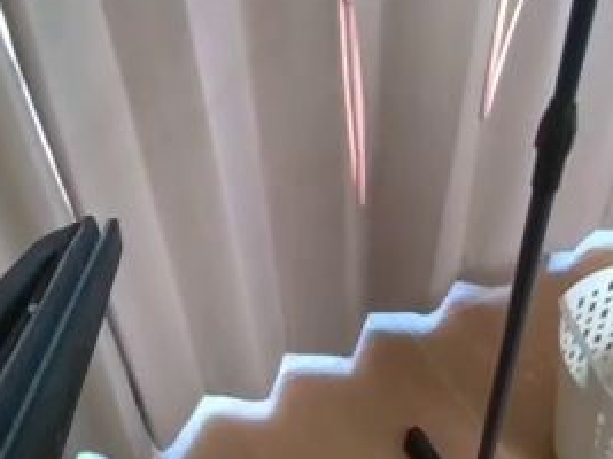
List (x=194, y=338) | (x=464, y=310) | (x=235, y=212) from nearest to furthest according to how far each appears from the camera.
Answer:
(x=235, y=212) → (x=194, y=338) → (x=464, y=310)

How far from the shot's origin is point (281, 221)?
1.205m

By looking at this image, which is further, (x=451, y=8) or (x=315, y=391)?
(x=315, y=391)

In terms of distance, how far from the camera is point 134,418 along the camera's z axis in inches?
47.95

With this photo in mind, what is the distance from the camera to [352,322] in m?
1.377

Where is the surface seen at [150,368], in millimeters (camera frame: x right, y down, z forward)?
(-245, 220, 1195)

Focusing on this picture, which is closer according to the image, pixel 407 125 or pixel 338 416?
pixel 407 125

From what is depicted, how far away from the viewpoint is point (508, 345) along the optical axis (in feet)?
2.877

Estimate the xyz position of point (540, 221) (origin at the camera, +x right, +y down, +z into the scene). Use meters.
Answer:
(0.234, -0.008, 0.745)

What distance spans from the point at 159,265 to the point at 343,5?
1.498 ft

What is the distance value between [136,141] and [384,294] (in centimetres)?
66.3

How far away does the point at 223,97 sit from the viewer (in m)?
0.984

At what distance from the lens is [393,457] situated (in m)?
1.333

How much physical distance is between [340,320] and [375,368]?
6.97 inches

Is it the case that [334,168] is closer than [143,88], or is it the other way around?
[143,88]

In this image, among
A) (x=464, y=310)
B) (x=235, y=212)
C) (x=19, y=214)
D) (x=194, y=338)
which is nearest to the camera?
(x=19, y=214)

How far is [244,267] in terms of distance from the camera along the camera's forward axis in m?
1.160

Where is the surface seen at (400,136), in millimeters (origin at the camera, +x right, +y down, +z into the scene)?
(153, -150, 1224)

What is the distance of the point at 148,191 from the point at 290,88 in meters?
0.241

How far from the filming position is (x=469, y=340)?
1523 mm

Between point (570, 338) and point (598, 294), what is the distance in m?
0.146

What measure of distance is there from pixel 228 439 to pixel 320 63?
0.724 meters

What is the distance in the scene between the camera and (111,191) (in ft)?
3.205
